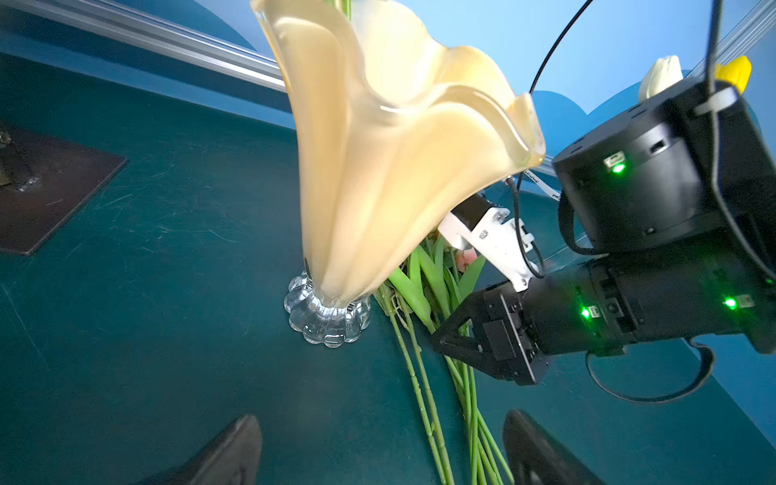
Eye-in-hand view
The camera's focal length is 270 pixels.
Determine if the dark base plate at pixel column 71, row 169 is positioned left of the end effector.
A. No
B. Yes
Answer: B.
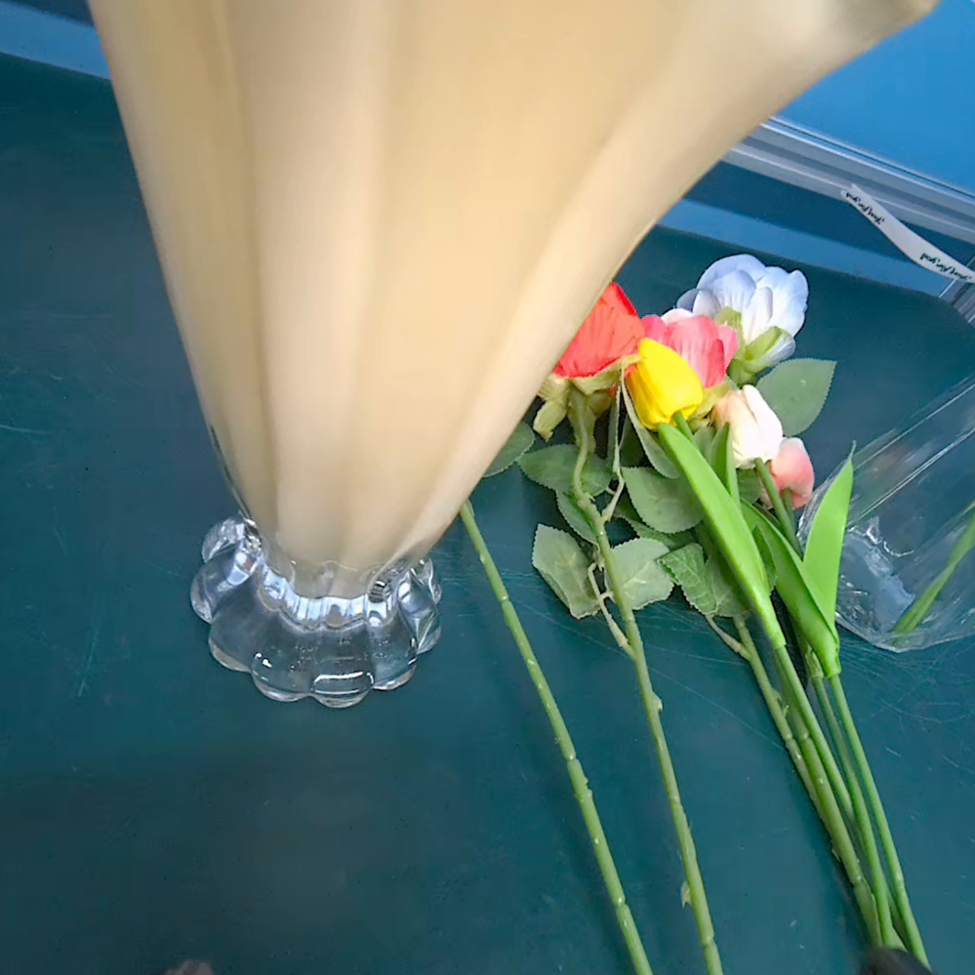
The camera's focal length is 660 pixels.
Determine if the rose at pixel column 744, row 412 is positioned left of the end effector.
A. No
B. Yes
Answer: A.
